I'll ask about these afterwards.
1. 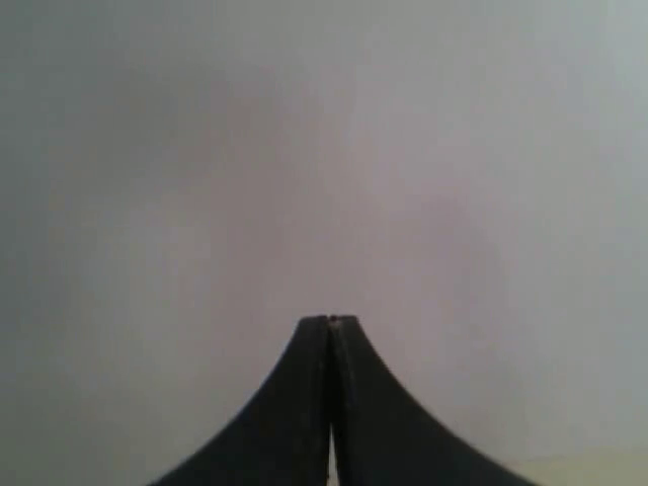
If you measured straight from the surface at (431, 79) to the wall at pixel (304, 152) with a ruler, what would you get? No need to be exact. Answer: 18 centimetres.
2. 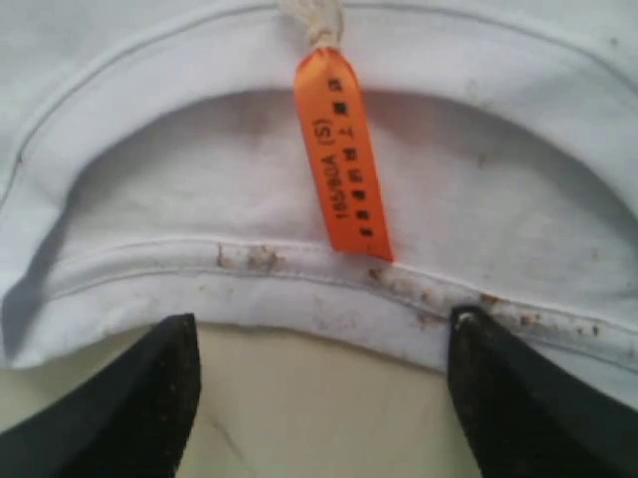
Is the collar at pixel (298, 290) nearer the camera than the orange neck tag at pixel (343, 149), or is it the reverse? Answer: The orange neck tag.
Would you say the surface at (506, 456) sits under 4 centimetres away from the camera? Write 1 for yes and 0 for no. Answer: 0
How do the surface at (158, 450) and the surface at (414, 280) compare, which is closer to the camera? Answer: The surface at (158, 450).
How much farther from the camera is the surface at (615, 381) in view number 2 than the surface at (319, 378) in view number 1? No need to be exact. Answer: 3 centimetres.
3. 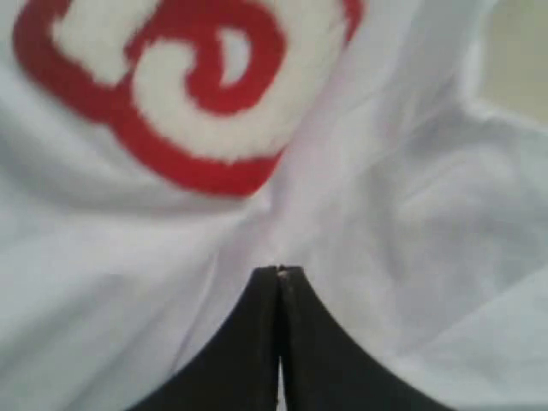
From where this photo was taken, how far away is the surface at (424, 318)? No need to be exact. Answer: 20 centimetres.
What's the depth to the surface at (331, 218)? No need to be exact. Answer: 18 centimetres.
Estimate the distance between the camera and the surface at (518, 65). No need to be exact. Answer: 19 centimetres.
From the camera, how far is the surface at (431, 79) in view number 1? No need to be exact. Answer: 60 centimetres.
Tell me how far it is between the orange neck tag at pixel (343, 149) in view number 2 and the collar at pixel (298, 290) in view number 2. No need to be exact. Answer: 4 centimetres.
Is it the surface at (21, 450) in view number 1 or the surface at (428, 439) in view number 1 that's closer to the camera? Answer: The surface at (428, 439) in view number 1.
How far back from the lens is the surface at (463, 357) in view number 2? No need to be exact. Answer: 11 centimetres.
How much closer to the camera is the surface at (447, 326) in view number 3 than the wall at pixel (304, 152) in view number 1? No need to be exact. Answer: 41 centimetres.
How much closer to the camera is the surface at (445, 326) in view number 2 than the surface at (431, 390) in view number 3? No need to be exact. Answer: 8 centimetres.
